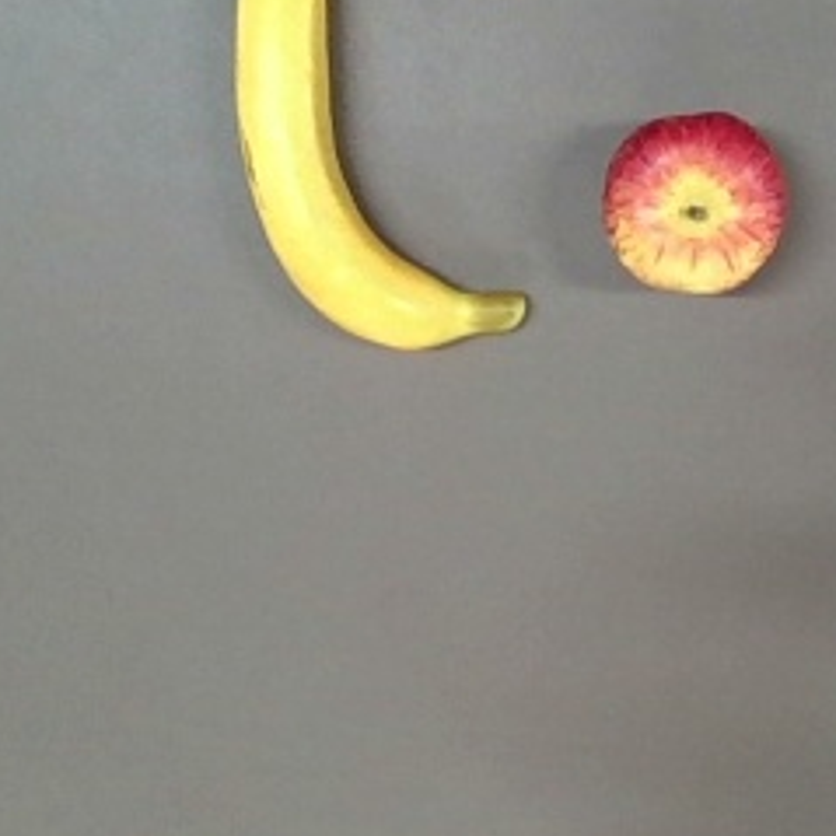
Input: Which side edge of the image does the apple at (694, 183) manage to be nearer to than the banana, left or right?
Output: right
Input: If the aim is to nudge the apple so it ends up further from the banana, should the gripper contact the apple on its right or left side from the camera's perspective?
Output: left
